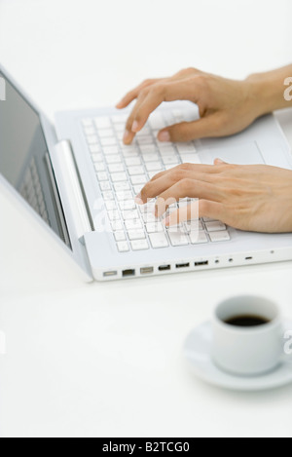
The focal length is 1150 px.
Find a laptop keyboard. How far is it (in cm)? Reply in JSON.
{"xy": [134, 176], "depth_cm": 150.3}
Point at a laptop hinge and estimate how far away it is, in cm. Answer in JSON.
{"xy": [73, 188], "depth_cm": 148.7}
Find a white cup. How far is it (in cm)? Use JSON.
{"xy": [247, 338], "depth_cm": 114.1}
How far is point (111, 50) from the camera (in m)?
1.873
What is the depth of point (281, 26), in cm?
190.4
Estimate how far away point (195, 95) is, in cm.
158.3
